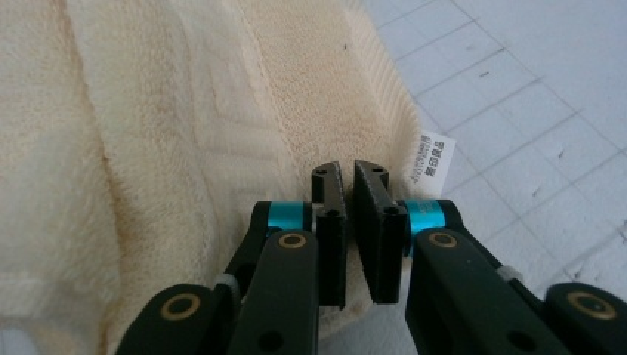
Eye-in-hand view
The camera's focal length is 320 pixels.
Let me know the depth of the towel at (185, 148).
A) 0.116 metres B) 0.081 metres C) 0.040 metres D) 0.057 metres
A

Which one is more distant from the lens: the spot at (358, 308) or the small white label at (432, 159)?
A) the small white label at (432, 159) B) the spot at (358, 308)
A

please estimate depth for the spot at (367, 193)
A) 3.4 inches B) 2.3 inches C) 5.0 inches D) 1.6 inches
A

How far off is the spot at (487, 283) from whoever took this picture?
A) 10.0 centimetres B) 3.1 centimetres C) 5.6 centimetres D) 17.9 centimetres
C

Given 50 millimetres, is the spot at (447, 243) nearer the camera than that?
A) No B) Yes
A

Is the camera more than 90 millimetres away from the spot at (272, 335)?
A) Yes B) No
B

